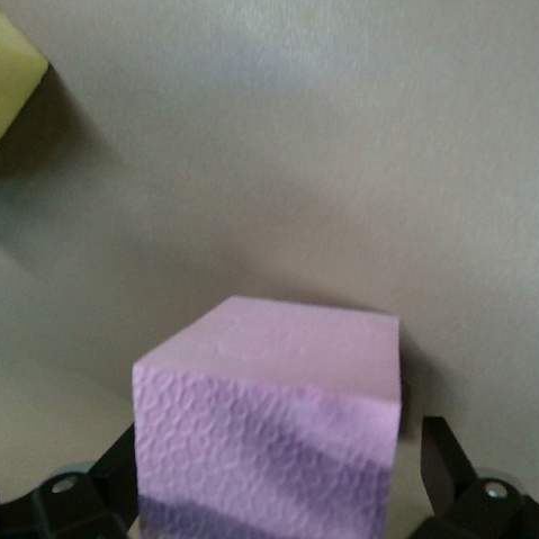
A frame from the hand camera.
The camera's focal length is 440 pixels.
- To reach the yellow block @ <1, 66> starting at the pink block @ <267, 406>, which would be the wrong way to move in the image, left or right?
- Right
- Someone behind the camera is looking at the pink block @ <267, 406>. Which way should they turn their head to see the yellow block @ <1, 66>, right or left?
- Left
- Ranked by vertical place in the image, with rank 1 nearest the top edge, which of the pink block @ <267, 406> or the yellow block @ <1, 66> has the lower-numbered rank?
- The yellow block
